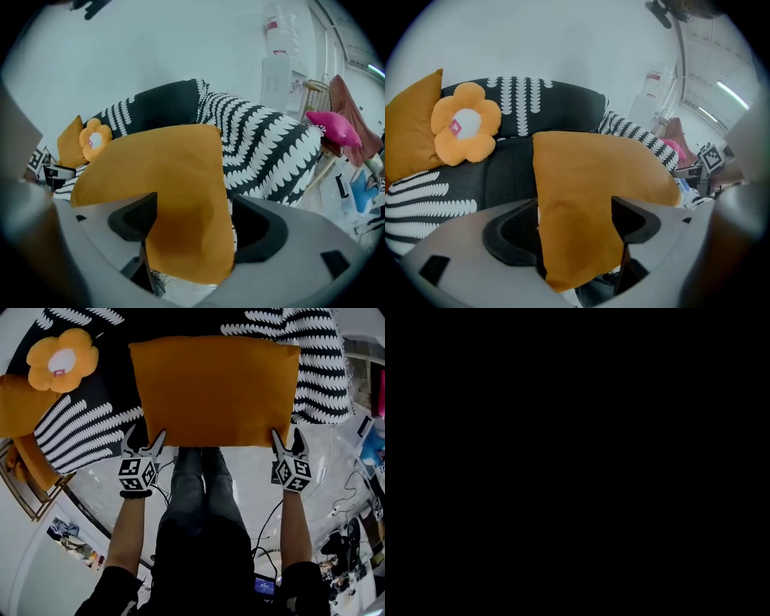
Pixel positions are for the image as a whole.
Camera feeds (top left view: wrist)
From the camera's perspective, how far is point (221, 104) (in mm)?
352

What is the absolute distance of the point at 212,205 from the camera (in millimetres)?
162

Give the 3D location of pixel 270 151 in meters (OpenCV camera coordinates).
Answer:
(0.168, -0.003, 0.166)

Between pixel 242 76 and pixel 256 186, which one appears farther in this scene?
pixel 242 76

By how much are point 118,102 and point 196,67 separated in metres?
0.594

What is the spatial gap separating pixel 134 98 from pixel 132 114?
0.109 m

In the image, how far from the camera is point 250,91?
608 millimetres

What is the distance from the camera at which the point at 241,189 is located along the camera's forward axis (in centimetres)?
20.4

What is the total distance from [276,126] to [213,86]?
59.3 cm

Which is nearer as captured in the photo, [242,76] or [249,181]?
[249,181]

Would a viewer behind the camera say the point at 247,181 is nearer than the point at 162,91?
Yes

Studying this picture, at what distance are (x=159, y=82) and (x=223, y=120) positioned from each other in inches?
19.89

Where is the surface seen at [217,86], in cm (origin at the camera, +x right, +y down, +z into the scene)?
(17.9, -48.2, 57.1)

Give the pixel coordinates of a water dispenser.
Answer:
(282,66)

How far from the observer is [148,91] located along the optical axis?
0.489 m

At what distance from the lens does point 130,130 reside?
55.0 centimetres

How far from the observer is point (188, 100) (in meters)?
0.527

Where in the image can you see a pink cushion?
(334, 127)

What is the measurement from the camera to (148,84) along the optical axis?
1.587 ft
